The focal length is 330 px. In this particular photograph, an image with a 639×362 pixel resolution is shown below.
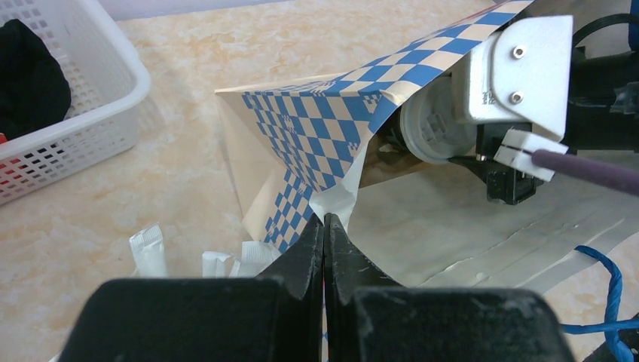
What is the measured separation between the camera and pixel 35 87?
1.236ft

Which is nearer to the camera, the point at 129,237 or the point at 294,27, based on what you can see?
the point at 129,237

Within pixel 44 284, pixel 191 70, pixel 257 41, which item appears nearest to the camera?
pixel 44 284

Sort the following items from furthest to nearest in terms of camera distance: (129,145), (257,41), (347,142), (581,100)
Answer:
(257,41), (129,145), (581,100), (347,142)

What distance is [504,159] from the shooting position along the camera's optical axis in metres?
0.15

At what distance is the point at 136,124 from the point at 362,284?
37.2 centimetres

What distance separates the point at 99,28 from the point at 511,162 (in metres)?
0.42

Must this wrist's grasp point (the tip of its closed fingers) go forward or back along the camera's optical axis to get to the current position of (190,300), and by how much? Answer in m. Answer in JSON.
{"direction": "back", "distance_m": 0.117}

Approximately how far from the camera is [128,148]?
0.39 m

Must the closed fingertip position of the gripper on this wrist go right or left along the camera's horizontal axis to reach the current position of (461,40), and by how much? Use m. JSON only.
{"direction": "right", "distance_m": 0.051}

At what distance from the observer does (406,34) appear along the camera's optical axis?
0.63m

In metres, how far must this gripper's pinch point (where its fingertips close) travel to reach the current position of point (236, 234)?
0.24

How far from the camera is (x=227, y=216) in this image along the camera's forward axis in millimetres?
376

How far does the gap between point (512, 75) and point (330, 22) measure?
1.747 feet

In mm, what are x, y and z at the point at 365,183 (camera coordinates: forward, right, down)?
(402, 50, 3)

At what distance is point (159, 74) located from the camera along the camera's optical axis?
47.1 centimetres

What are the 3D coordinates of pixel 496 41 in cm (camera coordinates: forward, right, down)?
(14.5, 7.7, -6.3)

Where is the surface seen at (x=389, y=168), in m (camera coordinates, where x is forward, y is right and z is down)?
(0.404, 0.081, -0.016)

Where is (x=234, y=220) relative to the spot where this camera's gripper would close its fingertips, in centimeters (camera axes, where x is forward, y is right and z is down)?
(22.7, -10.4, 2.6)

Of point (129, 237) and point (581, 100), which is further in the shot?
point (129, 237)

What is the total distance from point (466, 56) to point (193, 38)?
1.620 feet

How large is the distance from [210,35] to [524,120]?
1.702 ft

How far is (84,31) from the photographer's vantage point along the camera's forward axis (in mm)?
390

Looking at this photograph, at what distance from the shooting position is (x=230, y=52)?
1.707ft

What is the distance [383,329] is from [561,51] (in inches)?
6.44

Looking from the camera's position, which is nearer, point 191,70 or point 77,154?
point 77,154

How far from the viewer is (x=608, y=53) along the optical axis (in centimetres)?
19.6
